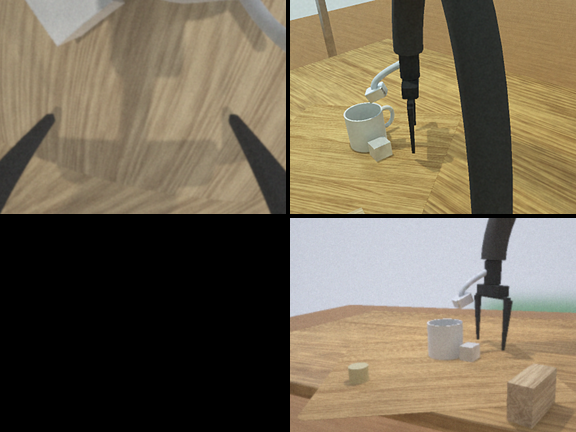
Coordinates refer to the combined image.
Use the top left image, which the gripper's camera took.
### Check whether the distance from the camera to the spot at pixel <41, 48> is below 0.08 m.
no

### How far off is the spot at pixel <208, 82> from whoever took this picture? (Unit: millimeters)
124 mm

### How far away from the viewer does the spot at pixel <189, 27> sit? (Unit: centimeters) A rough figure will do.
11 cm

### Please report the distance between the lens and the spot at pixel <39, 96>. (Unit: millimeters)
136 mm

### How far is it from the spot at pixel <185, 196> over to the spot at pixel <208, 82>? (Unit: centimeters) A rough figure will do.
11 cm

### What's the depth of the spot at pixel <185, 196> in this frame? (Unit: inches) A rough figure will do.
7 in

